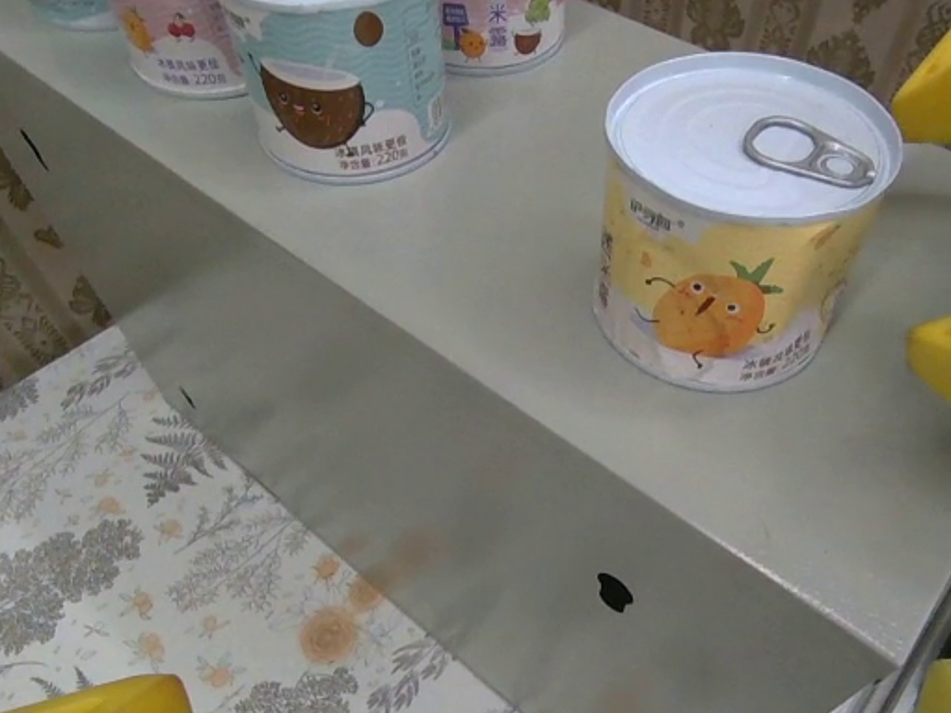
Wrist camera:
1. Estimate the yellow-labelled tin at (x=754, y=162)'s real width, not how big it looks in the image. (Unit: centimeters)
7 centimeters
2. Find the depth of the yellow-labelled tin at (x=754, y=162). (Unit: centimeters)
18 centimeters
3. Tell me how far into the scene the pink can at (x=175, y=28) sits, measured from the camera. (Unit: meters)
0.27 meters
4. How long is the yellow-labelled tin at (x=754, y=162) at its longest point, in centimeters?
10 centimeters
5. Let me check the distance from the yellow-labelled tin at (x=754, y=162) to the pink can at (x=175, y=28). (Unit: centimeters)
23 centimeters
